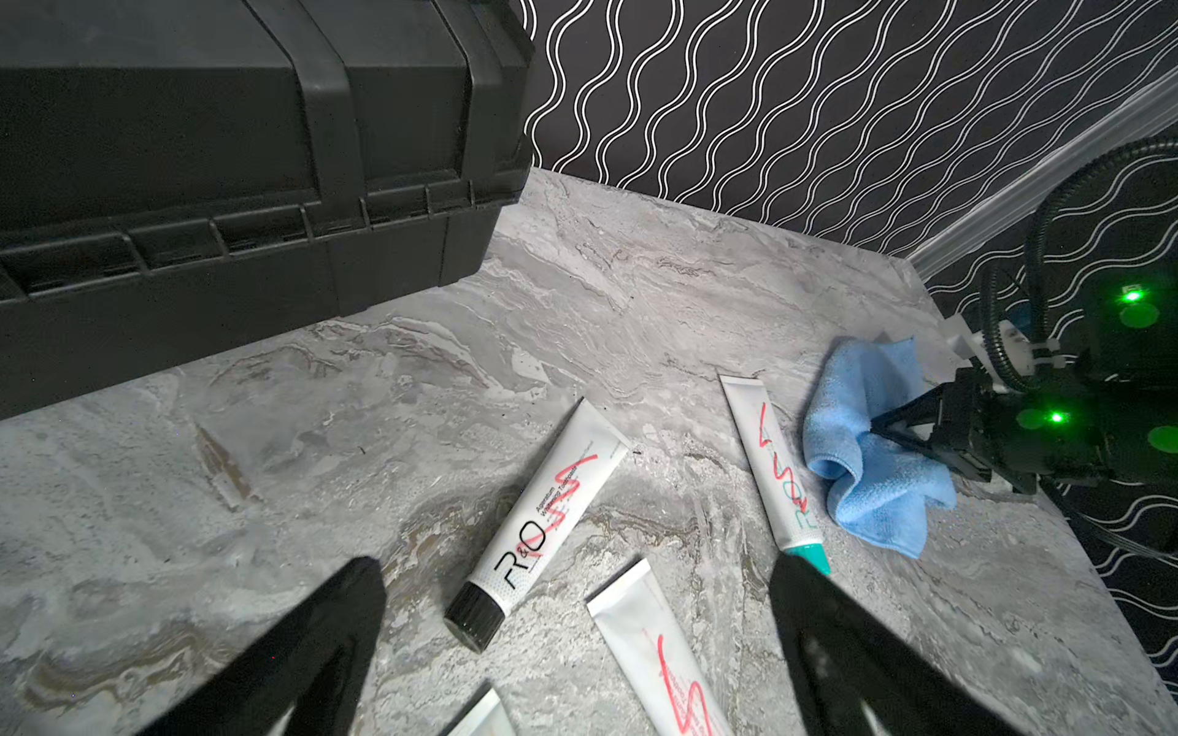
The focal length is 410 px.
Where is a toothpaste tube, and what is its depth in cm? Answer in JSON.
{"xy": [591, 448], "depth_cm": 29.3}
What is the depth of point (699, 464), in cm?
33.8
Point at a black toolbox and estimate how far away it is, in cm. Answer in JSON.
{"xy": [264, 164], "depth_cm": 16.1}
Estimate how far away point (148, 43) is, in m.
0.124
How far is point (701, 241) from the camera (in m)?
0.490
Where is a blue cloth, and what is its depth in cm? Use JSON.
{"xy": [885, 479], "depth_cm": 35.2}
